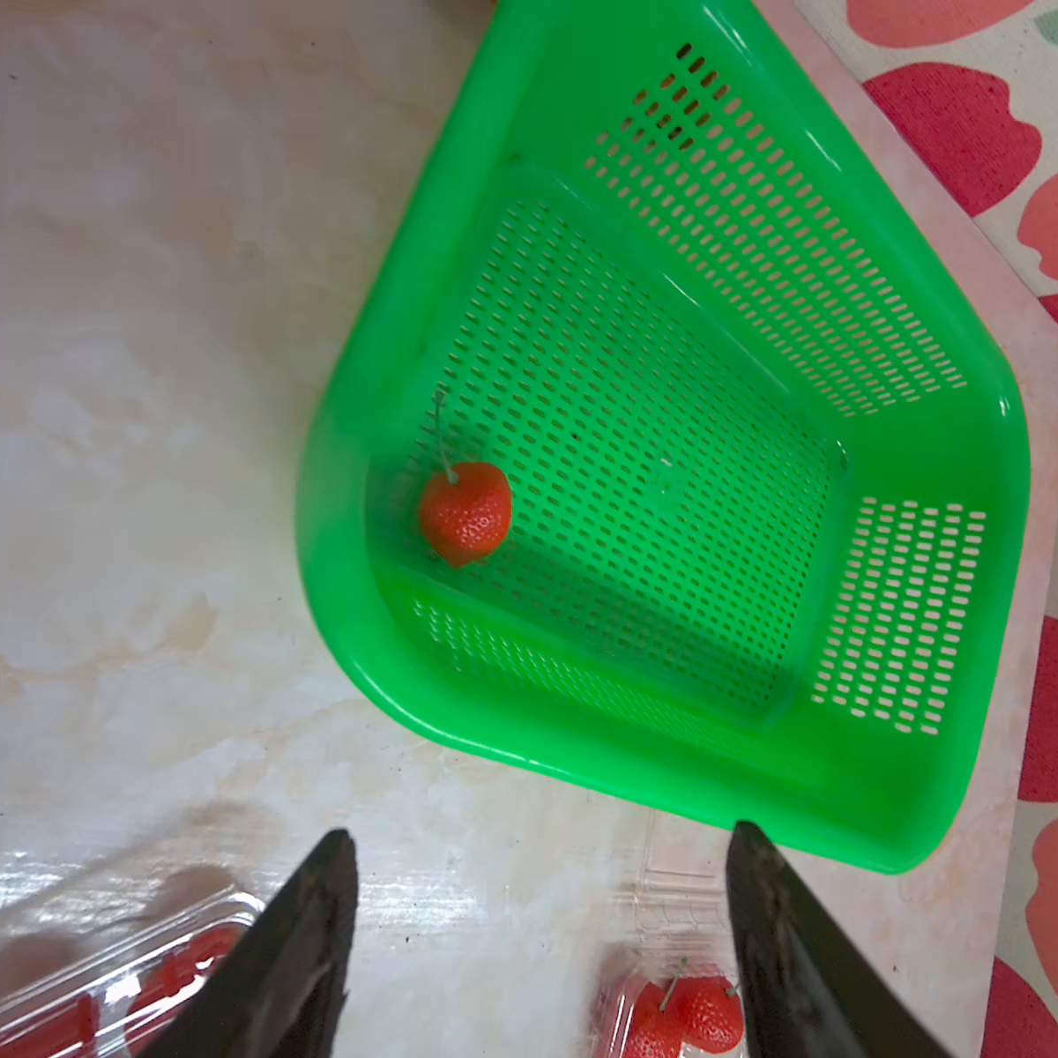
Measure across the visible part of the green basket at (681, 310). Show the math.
Actual size: about 26.2 cm
Edges: (586, 785), (799, 68)
Apparent size = sqrt((799 - 586)^2 + (785 - 68)^2) = 748 px
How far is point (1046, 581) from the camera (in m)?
0.594
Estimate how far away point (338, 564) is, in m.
0.148
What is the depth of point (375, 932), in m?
0.254
